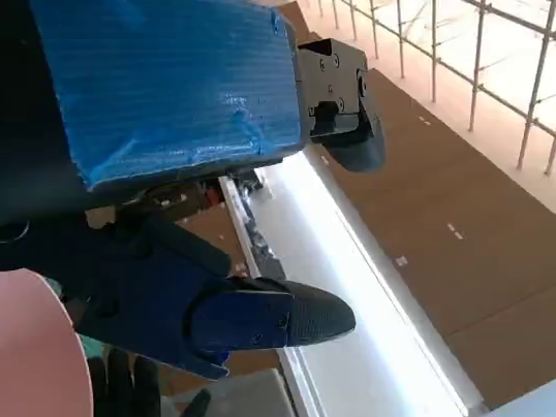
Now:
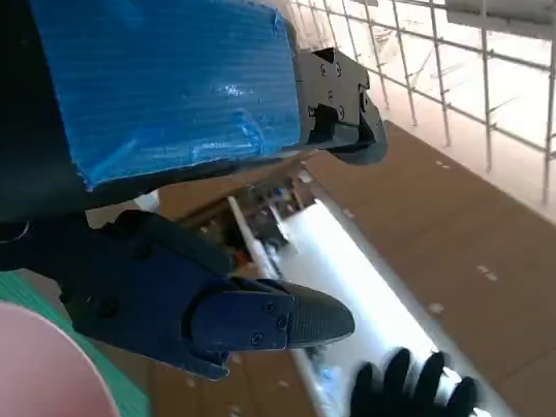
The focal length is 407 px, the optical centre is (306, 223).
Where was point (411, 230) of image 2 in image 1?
[387, 184]
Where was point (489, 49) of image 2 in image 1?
[487, 3]
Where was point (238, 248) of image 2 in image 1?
[211, 187]
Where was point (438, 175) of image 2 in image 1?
[419, 132]
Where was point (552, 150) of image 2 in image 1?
[534, 116]
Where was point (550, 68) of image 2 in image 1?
[545, 31]
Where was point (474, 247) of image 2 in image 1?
[446, 206]
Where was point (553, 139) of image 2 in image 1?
[536, 106]
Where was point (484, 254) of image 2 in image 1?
[454, 214]
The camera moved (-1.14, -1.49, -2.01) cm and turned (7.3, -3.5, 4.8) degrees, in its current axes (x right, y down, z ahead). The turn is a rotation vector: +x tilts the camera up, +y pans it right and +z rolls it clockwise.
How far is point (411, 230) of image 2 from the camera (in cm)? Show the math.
In image 1: (387, 184)
Lens distortion: small
Without the rotation = (387, 184) rotated by (-7.3, 3.5, -4.8) degrees = (411, 228)
Shift in y = 228 - 230 = -2 px, too small to triangulate
Depth by eye ≈ 260.6 cm
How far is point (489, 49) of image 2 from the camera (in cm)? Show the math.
In image 1: (487, 3)
Lens distortion: small
Without the rotation = (487, 3) rotated by (-7.3, 3.5, -4.8) degrees = (489, 47)
Shift in y = 47 - 49 = -2 px, too small to triangulate
Depth by eye ≈ 283.3 cm
